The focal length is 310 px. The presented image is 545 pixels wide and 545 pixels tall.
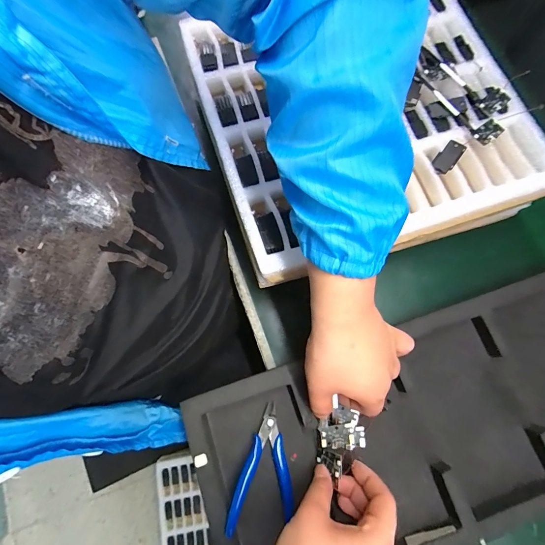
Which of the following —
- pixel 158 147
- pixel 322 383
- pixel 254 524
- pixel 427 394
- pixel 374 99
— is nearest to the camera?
pixel 374 99

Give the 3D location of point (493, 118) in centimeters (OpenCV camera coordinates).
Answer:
(25.0, -17.4, 35.2)

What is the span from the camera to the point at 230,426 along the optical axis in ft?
1.132

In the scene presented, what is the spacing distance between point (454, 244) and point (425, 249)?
4.2cm

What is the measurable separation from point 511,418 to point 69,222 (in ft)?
1.528

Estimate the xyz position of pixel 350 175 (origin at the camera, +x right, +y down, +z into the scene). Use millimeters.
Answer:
(51, -63, 201)

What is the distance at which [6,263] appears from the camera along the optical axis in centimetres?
17.7

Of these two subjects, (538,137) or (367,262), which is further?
(538,137)

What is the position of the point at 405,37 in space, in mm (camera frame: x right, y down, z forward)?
(79, -141, 186)

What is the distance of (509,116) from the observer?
1.152ft

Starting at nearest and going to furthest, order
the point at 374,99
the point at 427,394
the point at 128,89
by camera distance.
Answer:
the point at 374,99 < the point at 128,89 < the point at 427,394

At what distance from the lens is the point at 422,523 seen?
0.319 metres

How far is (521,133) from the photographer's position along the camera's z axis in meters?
0.353

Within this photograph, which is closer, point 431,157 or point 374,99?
point 374,99

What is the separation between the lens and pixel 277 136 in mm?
224

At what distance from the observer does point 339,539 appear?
0.776ft

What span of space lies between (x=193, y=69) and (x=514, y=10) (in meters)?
0.655

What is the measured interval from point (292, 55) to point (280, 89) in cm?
1.9

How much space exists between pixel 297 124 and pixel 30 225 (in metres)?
0.175

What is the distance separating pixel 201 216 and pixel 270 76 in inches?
6.15

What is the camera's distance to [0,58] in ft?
0.432

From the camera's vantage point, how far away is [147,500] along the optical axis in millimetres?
1017

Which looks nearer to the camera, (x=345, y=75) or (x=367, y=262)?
(x=345, y=75)
